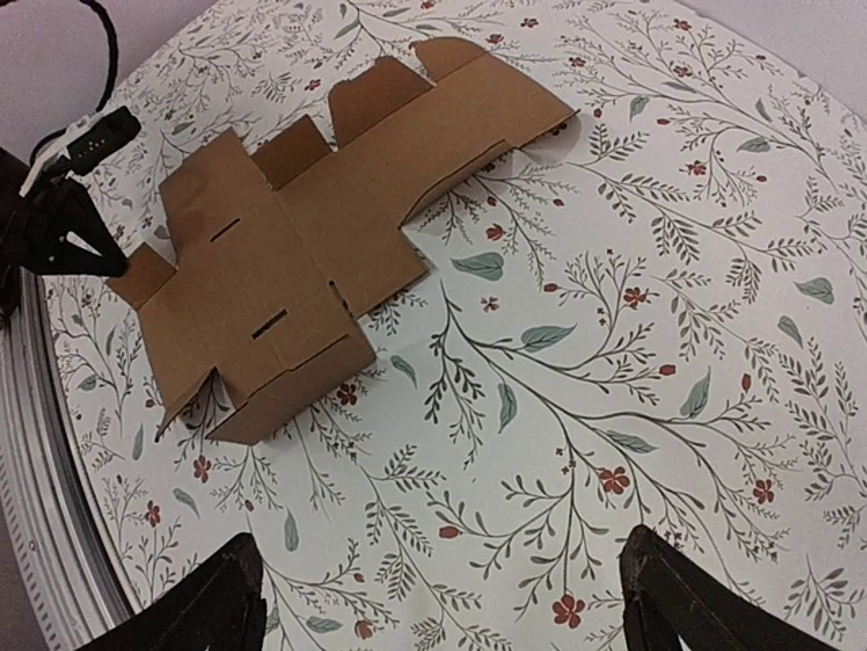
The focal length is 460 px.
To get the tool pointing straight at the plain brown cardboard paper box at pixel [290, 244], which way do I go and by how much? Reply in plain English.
Adjust 10.6 centimetres to the left and 0.3 centimetres up.
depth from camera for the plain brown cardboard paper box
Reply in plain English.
Roughly 32.4 centimetres.
